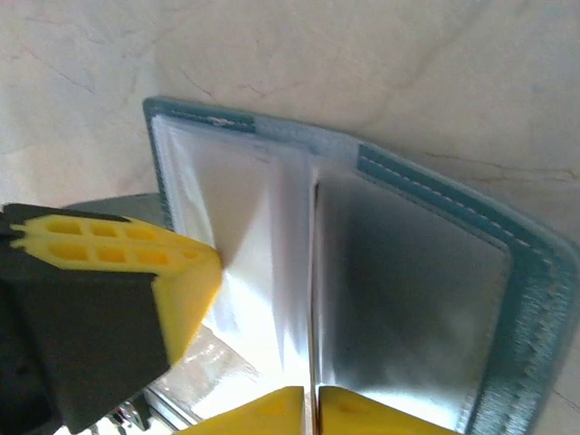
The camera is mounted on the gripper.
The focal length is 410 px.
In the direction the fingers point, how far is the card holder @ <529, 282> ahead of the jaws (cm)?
1.3 centimeters
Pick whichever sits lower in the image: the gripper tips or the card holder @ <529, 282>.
The gripper tips
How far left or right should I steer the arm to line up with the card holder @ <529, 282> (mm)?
Right 50 millimeters
